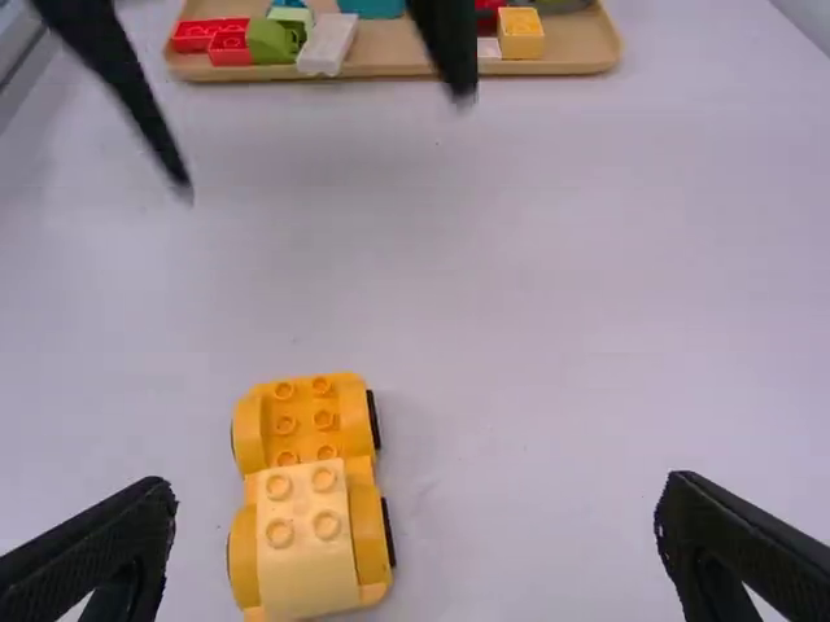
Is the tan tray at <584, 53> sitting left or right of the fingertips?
From what I can see, right.
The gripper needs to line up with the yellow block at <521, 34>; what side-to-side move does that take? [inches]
From here, 3.2 inches right.
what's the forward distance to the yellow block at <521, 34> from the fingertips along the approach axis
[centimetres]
Approximately 38.7 centimetres.
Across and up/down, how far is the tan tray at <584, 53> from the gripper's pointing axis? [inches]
You'd move 5.5 inches right and 3.4 inches up.
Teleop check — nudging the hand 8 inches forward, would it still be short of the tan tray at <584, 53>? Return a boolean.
true
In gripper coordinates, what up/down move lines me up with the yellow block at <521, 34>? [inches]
Move 3.9 inches up.
